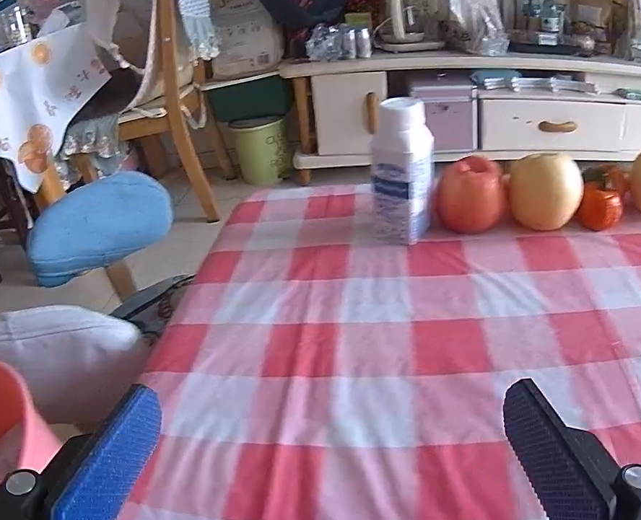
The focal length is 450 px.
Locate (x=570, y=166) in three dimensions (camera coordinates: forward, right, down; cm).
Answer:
(38.1, 24.5, -9.2)

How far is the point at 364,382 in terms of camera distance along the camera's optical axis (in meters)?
0.297

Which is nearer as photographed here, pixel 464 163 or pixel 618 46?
pixel 464 163

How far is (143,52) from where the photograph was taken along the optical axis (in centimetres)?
117.9

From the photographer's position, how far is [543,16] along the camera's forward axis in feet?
4.246

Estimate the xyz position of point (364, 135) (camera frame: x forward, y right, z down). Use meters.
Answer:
(1.446, 0.147, -0.416)

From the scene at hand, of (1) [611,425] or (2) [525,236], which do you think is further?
(2) [525,236]

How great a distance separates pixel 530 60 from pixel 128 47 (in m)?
1.303

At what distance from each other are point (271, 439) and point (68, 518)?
21.6 centimetres

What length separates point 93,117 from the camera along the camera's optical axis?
123.9cm

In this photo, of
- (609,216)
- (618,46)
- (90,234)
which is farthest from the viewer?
(618,46)

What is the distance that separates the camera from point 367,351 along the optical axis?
1.050 ft

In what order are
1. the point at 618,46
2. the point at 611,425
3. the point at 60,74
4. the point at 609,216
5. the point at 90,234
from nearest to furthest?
the point at 611,425
the point at 609,216
the point at 90,234
the point at 60,74
the point at 618,46

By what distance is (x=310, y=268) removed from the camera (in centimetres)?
41.7

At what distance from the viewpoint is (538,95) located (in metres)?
1.277

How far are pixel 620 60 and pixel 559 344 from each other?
148.7 centimetres

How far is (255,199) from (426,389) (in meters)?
0.358

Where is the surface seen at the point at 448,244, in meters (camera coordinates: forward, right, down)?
(0.418, 0.124, -0.015)

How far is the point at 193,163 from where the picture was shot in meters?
1.367

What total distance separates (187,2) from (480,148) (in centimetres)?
104.8

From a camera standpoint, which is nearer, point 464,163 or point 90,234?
point 464,163

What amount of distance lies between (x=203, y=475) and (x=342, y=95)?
1.322 metres

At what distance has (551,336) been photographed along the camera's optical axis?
30.1 cm
